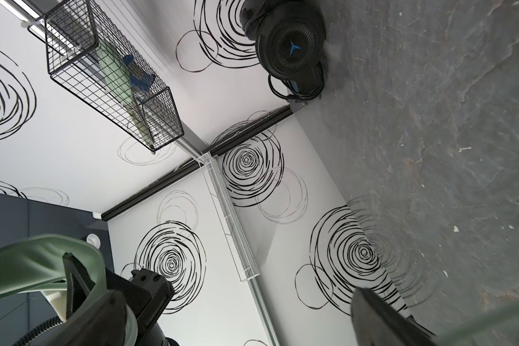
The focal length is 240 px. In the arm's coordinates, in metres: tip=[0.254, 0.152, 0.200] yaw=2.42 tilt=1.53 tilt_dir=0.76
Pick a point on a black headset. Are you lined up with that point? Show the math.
Black headset: at (288, 43)
Going straight down, the gripper lands: right of the picture
Error right in the picture ~ -0.062 m
Error up in the picture ~ -0.309 m
Picture right, in the arm's axes = (cos(yaw), sin(yaw)) = (cos(2.42), sin(2.42)) = (-0.751, 0.661)
Picture up, in the arm's axes = (-sin(yaw), cos(yaw)) = (-0.661, -0.751)
Move = error right * picture right + error up * picture up = -0.062 * (-0.751, 0.661) + (-0.309) * (-0.661, -0.751) = (0.251, 0.191) m
Target = tip + move = (0.254, 0.152) + (0.251, 0.191) = (0.505, 0.343) m
Length of the move = sqrt(0.251**2 + 0.191**2) = 0.315 m
Lined up (within 0.02 m)? 0.315 >= 0.02, so no
